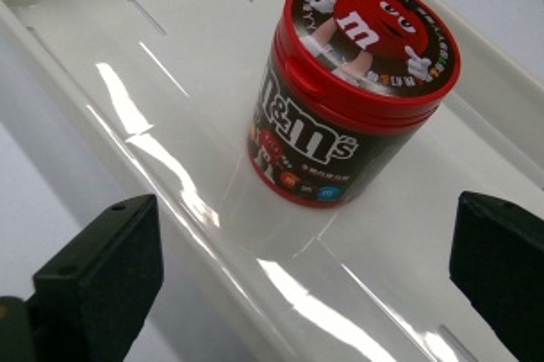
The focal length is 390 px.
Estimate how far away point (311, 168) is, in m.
0.152
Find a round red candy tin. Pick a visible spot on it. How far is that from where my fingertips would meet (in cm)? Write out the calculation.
Where the fingertips would meet: at (304, 216), depth ≈ 11.2 cm
Round red candy tin: at (364, 65), depth ≈ 12.0 cm
Forward = object depth - fingertip depth = 12.0 - 11.2 = 0.8 cm
Right of the fingertips ≈ 2.0 cm
Down from the fingertips ≈ -4.7 cm
Distance = sqrt(forward^2 + right^2 + down^2) = sqrt(0.8^2 + 2.0^2 + (-4.7)^2) = 5.2 cm
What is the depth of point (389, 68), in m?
0.122
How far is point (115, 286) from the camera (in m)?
0.072
